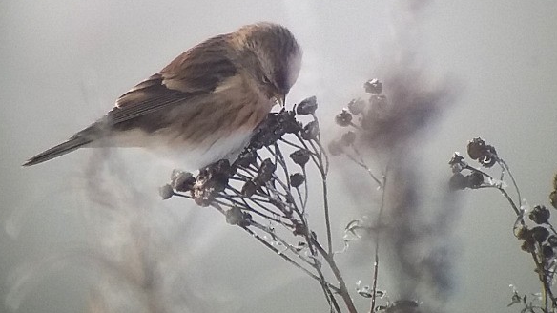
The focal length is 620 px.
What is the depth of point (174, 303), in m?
0.195
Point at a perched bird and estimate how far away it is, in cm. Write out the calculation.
Position in the image: (200, 97)
Opposite edges: (23, 164), (301, 52)
Apparent size = √((301 − 23)² + (164 − 52)²) = 300 px
Physical size ≈ 11.5 cm
Distance = focal length × physical size / apparent size = 620 × 11.5 / 300 = 23.8 cm
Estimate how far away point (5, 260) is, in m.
0.339
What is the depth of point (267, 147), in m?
0.187
